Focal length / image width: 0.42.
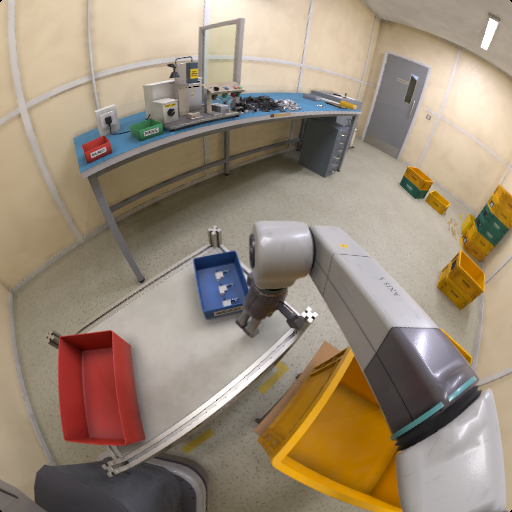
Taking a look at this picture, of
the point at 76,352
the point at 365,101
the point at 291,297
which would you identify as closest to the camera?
the point at 76,352

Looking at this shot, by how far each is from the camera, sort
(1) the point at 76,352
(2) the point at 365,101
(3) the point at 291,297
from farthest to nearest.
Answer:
1. (2) the point at 365,101
2. (3) the point at 291,297
3. (1) the point at 76,352

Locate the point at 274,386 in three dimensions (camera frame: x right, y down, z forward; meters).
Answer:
(0.095, 0.668, 0.973)

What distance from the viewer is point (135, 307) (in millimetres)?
510

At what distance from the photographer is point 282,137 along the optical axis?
8.204ft

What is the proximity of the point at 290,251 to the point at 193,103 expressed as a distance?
1.203 metres

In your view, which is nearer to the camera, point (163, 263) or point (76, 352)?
point (76, 352)

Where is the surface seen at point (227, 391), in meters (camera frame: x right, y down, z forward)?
(-0.063, 0.298, 0.412)

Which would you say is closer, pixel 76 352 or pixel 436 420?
pixel 436 420

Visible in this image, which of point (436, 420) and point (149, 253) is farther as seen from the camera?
point (149, 253)

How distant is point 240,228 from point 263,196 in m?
0.492

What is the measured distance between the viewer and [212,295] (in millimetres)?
556

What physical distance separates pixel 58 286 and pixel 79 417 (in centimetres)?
143.3

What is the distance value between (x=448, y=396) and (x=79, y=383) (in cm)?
64.0

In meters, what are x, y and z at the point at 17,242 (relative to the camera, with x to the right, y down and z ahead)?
(-1.830, -0.104, 0.936)

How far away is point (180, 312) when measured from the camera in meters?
0.518

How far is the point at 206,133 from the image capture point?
97.5cm

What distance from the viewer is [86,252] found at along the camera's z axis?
4.580ft

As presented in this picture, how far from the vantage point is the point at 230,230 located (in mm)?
1653

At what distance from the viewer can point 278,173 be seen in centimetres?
229.1

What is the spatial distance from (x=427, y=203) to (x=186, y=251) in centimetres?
317.4

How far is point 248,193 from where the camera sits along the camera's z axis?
198.8cm

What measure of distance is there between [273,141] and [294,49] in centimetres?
121.2
